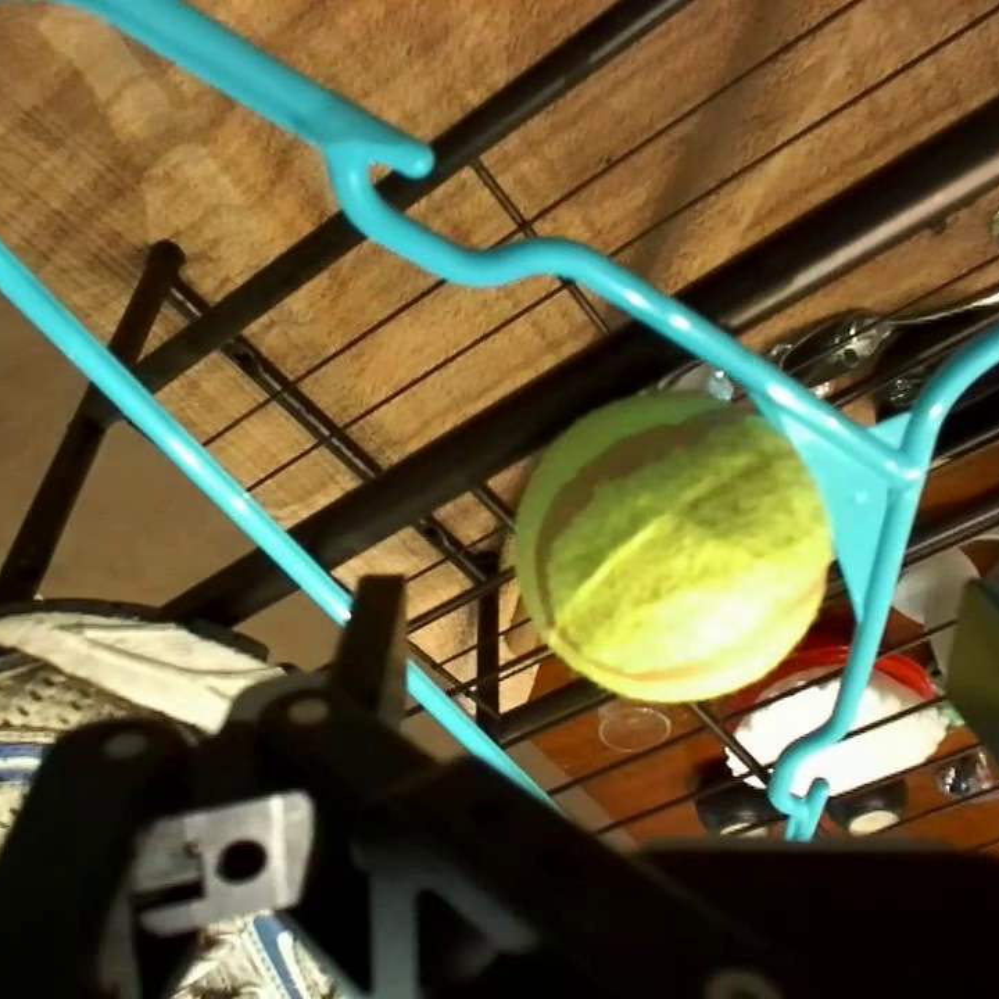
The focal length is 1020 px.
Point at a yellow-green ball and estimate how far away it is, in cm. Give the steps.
Pixel: (676, 552)
Opposite edges: (516, 548), (830, 548)
Size in pixels = 830 - 516 = 314 px
Real size ≈ 6.1 cm
Distance from the camera = focal length · real size / size in pixels = 1020 · 6.1 / 314 = 19.8 cm
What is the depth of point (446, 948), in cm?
10.2
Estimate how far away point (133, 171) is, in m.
0.509
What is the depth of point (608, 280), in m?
0.189
